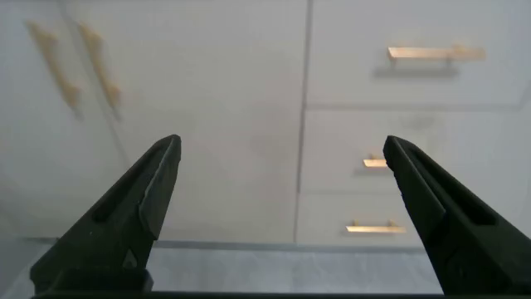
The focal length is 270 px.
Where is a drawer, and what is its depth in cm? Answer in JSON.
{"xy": [354, 77], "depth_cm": 52.0}
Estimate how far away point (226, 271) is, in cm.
80.1
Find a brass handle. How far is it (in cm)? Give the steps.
Position in the image: (93, 40)
Opposite edges: (87, 27), (115, 104)
Size in the image = √((115 - 87)² + (104 - 27)²) = 82 px
Real size ≈ 14.8 cm
Distance from the camera = focal length × real size / size in the image = 270 × 14.8 / 82 = 48.7 cm
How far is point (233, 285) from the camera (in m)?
0.768
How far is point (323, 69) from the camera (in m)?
0.509
